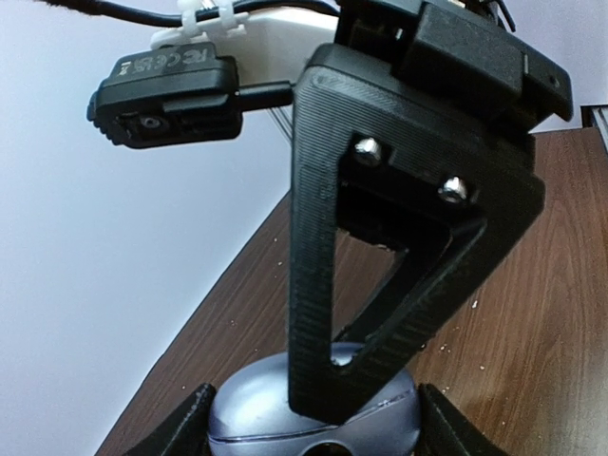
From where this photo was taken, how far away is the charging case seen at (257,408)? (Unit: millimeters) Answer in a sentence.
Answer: The range from the camera to the charging case seen at (257,408) is 72 millimeters.
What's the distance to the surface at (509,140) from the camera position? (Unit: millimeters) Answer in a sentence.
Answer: The distance between the camera and the surface at (509,140) comes out to 67 millimeters.
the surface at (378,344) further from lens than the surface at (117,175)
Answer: no
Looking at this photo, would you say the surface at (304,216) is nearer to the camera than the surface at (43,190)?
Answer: yes
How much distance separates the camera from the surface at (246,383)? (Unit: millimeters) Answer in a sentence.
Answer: Seen from the camera, the surface at (246,383) lies at a depth of 77 millimeters.
